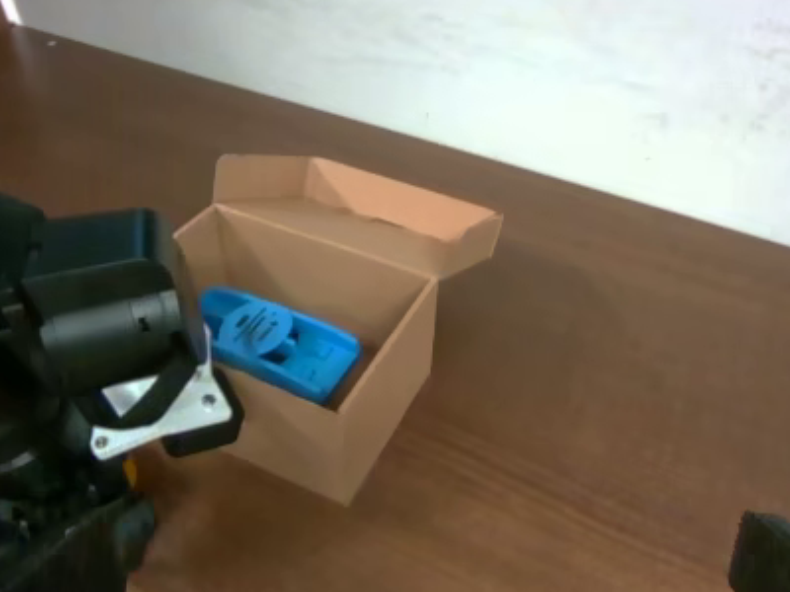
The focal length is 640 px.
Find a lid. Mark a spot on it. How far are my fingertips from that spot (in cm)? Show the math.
Where the fingertips would meet: pixel (431, 542), depth ≈ 9.5 cm
Lid: pixel (366, 212), depth ≈ 59.9 cm
Ahead = object depth − fingertip depth = 59.9 − 9.5 = 50.4 cm
Right of the fingertips ≈ -6.2 cm
Down from the fingertips ≈ -12.4 cm
Straight-line distance = √(ahead² + right² + down²) = √(50.4² + (-6.2)² + (-12.4)²) = 52.3 cm
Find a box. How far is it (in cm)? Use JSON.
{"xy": [330, 239], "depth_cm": 47.9}
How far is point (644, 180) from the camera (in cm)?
70.7
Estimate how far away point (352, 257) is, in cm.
47.5
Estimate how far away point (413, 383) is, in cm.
48.5
